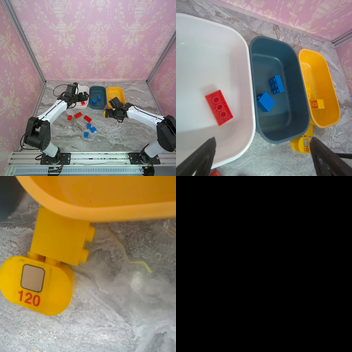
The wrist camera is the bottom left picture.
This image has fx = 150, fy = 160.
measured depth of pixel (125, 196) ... 13.4 centimetres.
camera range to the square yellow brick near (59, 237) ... 11.0 centimetres.
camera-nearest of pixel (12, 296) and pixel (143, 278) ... Pixel (12, 296).
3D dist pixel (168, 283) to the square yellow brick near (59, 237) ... 9.9 centimetres.
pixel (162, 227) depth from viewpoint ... 13.9 centimetres.
